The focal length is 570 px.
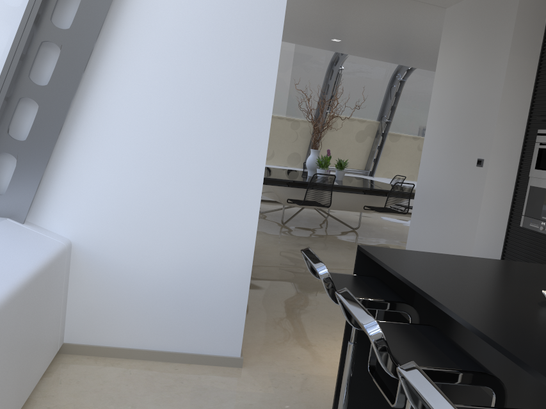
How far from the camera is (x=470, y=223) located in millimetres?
5062

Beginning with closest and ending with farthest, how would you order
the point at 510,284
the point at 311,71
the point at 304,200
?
the point at 510,284
the point at 304,200
the point at 311,71

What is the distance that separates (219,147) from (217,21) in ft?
2.13

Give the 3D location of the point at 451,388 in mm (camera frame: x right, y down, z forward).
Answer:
(739, 760, 2343)

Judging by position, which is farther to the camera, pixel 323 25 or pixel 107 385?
pixel 323 25

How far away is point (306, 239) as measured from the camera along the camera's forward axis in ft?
25.3

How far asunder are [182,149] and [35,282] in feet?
3.41

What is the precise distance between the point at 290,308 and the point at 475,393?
2401 mm

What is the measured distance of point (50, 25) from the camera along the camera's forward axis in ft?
9.09

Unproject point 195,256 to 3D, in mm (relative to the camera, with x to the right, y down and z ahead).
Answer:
(-425, 288, 3103)

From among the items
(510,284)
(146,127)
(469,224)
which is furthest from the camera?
(469,224)

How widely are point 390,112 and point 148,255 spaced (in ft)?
31.9

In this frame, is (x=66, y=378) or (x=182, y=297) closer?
(x=66, y=378)

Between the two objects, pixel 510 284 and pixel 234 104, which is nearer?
pixel 510 284

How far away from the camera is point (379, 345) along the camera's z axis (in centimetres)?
153

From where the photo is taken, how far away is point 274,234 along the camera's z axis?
7759 millimetres

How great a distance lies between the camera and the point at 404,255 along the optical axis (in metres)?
2.62

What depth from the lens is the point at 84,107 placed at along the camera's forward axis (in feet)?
9.61

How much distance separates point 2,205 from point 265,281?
9.04 feet

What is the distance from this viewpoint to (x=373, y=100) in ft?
39.2

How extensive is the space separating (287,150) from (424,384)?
1069cm

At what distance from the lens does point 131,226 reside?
3039mm

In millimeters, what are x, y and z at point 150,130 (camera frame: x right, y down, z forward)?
(-646, -387, 2984)
